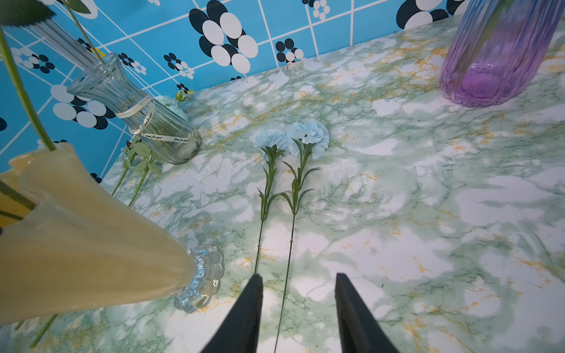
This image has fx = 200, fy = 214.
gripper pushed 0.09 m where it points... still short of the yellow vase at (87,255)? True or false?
False
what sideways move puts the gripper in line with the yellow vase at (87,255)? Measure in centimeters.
17.0 to the left
